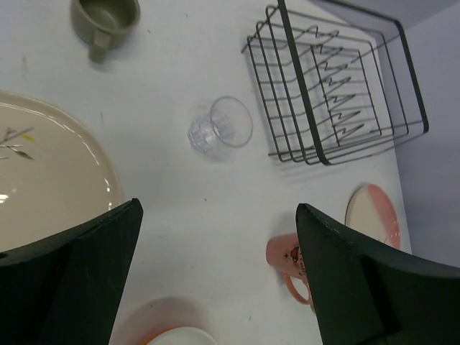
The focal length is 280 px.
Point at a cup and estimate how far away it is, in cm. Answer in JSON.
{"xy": [104, 29], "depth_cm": 28.2}
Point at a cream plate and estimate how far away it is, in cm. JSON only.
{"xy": [60, 182], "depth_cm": 27.8}
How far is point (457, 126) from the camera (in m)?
0.67
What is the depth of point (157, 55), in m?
0.37
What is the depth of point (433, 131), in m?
0.71
